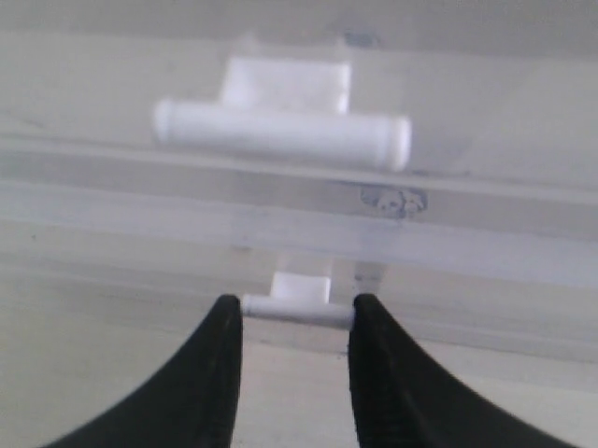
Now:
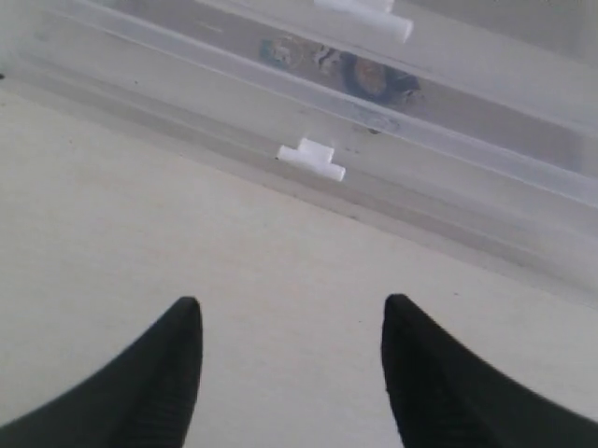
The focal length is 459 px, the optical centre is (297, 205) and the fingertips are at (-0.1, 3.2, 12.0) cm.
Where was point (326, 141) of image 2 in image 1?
[314, 271]
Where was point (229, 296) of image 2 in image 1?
out of view
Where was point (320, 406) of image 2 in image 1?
out of view
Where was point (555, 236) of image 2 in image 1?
out of view
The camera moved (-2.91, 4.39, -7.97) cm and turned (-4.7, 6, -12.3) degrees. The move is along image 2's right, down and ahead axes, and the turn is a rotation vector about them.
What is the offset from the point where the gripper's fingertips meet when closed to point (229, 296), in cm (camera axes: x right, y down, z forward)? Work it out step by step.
Match in image 1: out of view, so can't triangulate
Estimated depth ≈ 20.5 cm
Right of the camera = (x − centre x) × depth ÷ focal length = (229 − 297) × 20.5 ÷ 459 = -3.0 cm
Down from the camera = (y − centre y) × depth ÷ focal length = (296 − 205) × 20.5 ÷ 459 = 4.1 cm
From the fingertips = (right, down, depth) − fingertips = (-3.0, 4.1, 20.5) − (-0.1, 3.2, 12.0) = (-2.9, 0.9, 8.5) cm
Between the fingers? no
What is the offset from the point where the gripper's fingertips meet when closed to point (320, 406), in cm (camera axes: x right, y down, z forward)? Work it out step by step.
Match in image 1: out of view, so can't triangulate
Estimated depth ≈ 18.9 cm
Right of the camera = (x − centre x) × depth ÷ focal length = (320 − 297) × 18.9 ÷ 459 = 0.9 cm
Down from the camera = (y − centre y) × depth ÷ focal length = (406 − 205) × 18.9 ÷ 459 = 8.3 cm
From the fingertips = (right, down, depth) − fingertips = (0.9, 8.3, 18.9) − (-0.1, 3.2, 12.0) = (1.0, 5.1, 6.9) cm
Between the fingers? no
